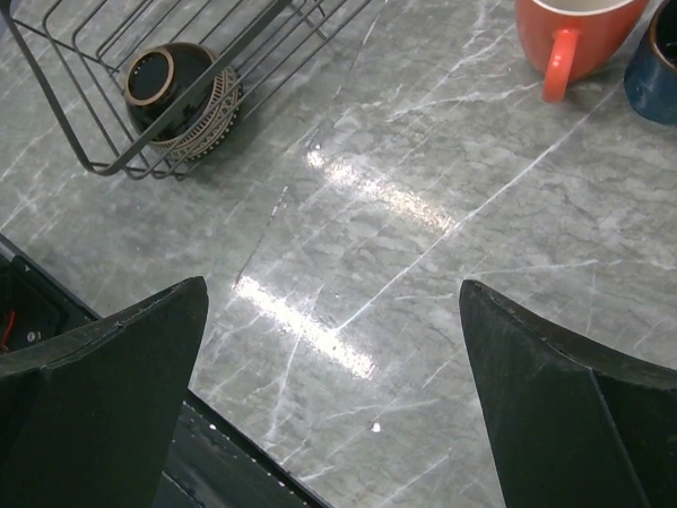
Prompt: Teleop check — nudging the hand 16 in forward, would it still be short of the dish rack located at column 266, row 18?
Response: no

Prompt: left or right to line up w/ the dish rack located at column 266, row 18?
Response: Left for the dish rack located at column 266, row 18.

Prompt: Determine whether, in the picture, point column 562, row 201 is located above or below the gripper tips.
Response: In the picture, point column 562, row 201 is above the gripper tips.

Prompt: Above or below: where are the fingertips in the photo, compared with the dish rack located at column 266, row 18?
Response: In the photo, the fingertips are below the dish rack located at column 266, row 18.

